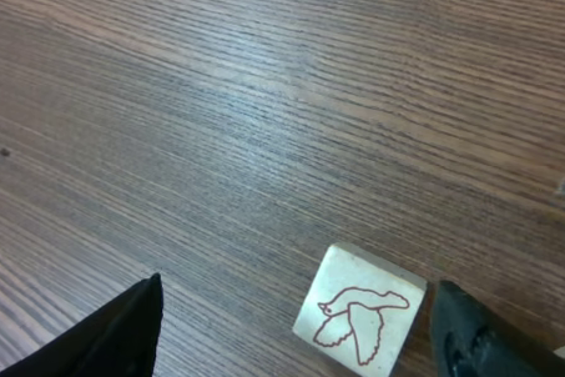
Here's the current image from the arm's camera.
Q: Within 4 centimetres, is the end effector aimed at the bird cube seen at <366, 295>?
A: Yes
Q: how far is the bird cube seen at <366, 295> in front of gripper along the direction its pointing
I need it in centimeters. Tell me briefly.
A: Something like 1.7 centimetres.
